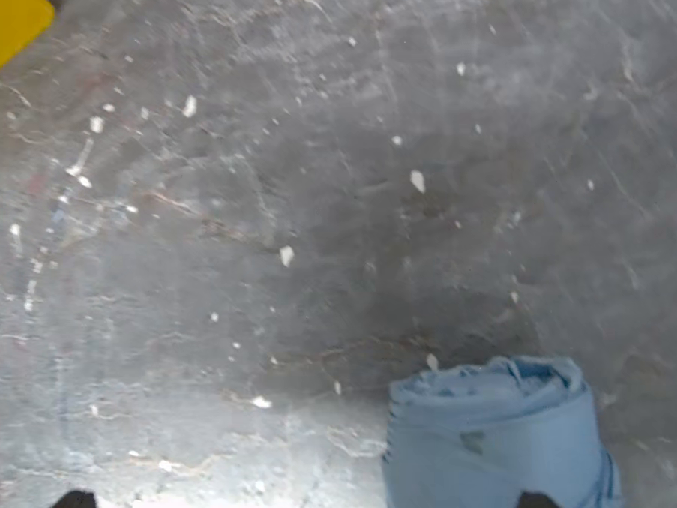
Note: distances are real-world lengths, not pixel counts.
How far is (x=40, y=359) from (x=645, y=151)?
0.220m

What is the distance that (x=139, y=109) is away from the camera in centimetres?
18.1

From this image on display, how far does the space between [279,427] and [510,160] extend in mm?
114

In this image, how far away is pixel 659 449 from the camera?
164mm

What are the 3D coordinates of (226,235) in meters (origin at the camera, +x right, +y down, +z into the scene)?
(-0.041, -0.007, 0.177)

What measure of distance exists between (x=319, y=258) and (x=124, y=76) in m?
0.097

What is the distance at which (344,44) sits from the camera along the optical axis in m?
0.175

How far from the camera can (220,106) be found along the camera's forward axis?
0.585 ft

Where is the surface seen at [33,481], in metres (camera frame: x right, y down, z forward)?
(-0.111, 0.076, 0.181)

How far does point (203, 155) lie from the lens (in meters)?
0.178

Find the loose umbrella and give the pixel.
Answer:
(485, 461)

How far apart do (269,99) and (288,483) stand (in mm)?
124

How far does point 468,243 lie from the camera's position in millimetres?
170

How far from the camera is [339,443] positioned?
172mm

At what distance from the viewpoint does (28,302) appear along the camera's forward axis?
18.3 cm
